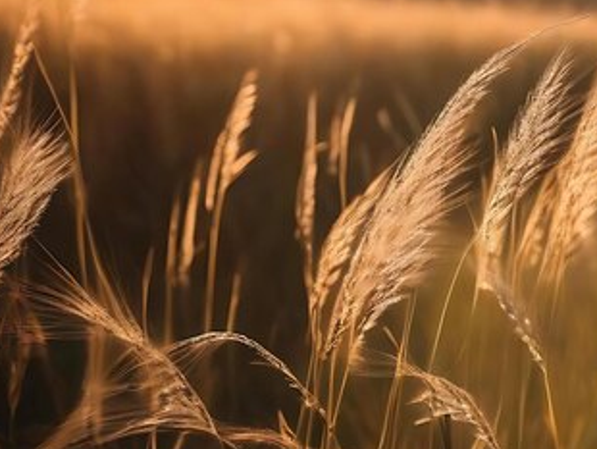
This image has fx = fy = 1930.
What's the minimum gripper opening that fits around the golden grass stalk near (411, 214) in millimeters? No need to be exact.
approximately 28 mm

